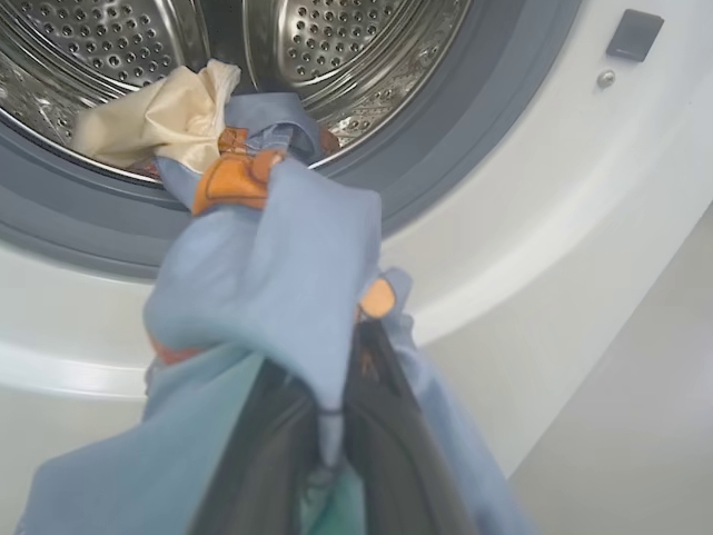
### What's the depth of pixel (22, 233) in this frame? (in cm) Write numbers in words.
twenty-eight centimetres

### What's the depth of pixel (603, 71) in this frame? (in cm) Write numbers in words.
twenty-seven centimetres

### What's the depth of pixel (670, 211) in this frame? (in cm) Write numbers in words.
thirty-two centimetres

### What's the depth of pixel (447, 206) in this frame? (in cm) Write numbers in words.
thirty-one centimetres

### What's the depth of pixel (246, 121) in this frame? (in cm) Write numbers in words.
thirty-five centimetres

